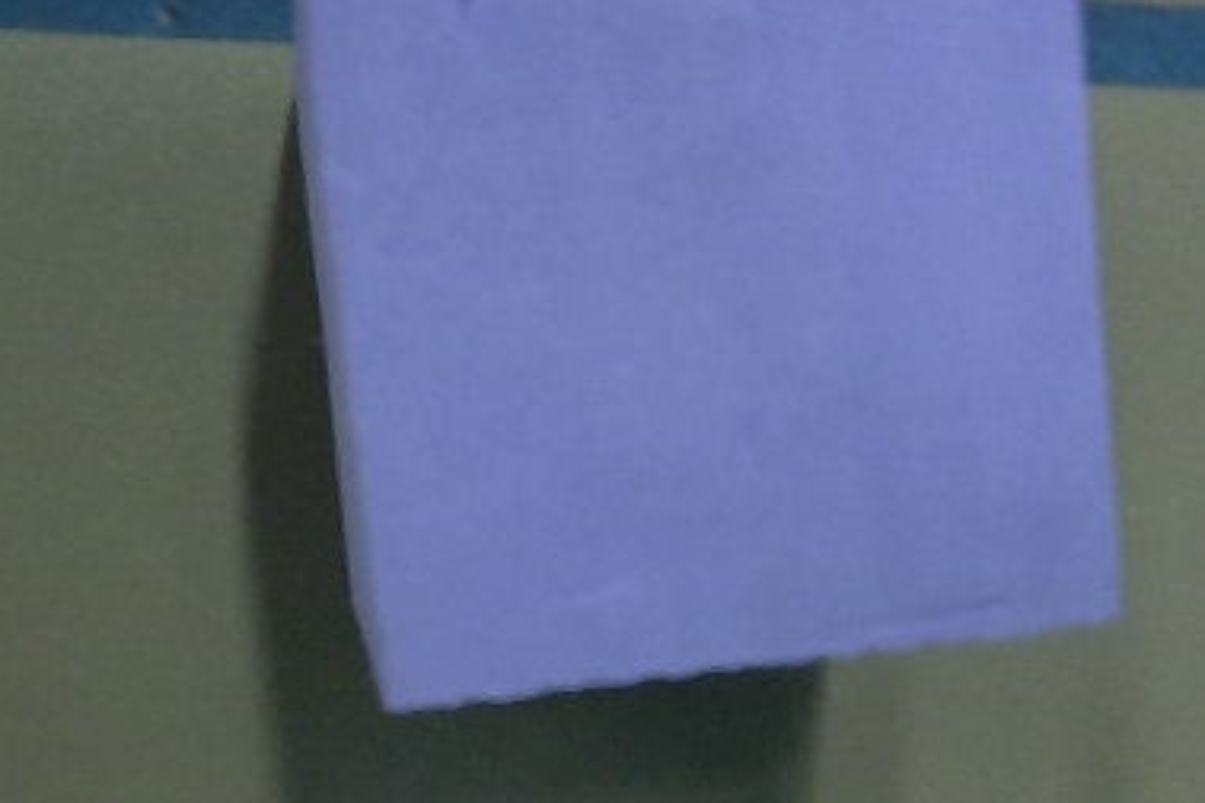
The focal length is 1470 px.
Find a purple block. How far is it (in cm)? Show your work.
Location: (702, 224)
Opposite edges: (322, 317), (1091, 253)
Size in the image = √((1091 − 322)² + (317 − 253)²) = 772 px
Physical size ≈ 6.0 cm
Depth = focal length × physical size / size in the image = 1470 × 6.0 / 772 = 11.4 cm
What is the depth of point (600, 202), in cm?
11.2
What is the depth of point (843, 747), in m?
0.179
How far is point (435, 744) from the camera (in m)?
0.174
